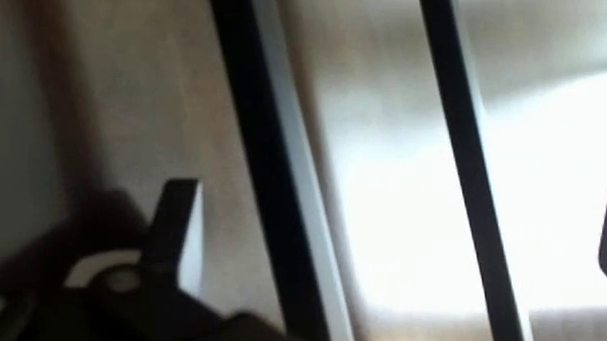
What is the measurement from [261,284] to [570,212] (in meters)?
0.315

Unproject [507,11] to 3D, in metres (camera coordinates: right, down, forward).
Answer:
(0.106, -0.083, 0.389)

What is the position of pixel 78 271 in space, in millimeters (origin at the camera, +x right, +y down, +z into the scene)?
(-40, 18, 129)

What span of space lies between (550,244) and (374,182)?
0.203 meters

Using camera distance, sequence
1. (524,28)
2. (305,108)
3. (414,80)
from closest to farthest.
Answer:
(305,108) < (414,80) < (524,28)

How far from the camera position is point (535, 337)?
0.362 meters

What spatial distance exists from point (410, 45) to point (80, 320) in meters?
0.190

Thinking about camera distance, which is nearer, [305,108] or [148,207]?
[148,207]

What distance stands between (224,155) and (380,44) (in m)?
0.101

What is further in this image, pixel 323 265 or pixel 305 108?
pixel 305 108

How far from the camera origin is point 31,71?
0.129 meters

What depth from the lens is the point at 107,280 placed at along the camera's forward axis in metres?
0.113

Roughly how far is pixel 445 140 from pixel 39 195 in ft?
0.631

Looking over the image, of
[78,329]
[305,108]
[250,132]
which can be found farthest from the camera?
[305,108]

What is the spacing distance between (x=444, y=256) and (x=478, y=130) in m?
0.064

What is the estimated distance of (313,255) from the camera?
145mm

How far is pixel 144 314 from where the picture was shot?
0.107 metres

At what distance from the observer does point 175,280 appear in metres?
0.118

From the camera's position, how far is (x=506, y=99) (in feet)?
1.213

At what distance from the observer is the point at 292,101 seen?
14.4 cm

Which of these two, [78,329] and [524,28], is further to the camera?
[524,28]

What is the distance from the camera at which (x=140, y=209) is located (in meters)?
0.148

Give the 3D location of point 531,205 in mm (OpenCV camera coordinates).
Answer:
(114, 17, 382)
